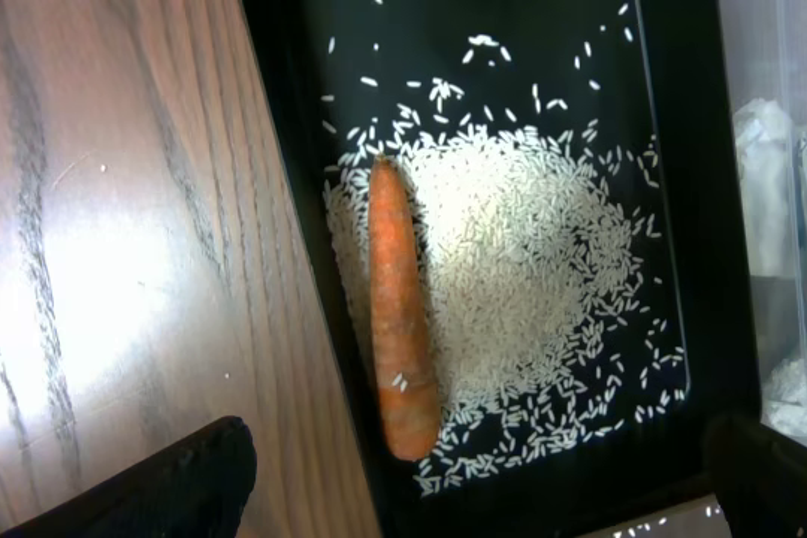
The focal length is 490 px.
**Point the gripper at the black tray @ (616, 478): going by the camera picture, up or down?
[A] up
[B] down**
B

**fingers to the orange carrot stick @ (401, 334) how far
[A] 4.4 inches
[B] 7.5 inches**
A

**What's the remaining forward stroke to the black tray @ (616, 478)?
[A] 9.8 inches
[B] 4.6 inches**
B

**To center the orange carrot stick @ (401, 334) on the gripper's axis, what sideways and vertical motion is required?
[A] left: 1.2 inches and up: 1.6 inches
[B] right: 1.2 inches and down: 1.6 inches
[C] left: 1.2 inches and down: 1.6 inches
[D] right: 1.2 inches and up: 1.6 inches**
C

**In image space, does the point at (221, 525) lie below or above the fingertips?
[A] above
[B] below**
B

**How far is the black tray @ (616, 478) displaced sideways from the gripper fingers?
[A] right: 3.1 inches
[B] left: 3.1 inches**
A

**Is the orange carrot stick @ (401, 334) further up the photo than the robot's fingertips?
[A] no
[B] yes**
B

